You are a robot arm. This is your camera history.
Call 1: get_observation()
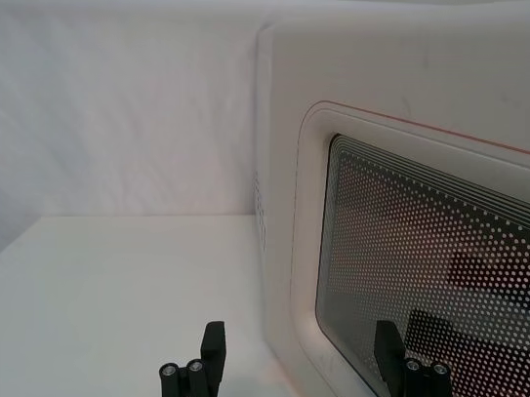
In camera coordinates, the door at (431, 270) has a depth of 0.156 metres.
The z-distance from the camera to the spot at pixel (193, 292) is 0.415 metres.
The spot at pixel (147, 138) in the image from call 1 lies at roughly 0.529 metres from the camera.
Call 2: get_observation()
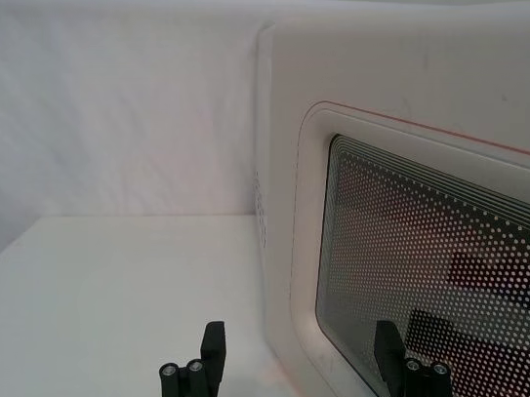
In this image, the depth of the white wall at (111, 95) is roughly 0.503 metres.
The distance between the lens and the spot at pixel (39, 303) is 0.388 metres.
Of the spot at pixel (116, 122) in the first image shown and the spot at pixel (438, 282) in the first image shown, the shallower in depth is the spot at pixel (438, 282) in the first image shown.
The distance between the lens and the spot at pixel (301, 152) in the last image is 0.229 metres.
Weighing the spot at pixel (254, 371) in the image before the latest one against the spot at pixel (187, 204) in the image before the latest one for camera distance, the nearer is the spot at pixel (254, 371) in the image before the latest one.
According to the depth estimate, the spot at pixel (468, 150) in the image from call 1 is 0.122 metres from the camera.
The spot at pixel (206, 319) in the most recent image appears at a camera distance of 0.379 metres.
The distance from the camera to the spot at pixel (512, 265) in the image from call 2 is 0.123 metres.
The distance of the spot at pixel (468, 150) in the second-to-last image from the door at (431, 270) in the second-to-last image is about 0.057 metres.
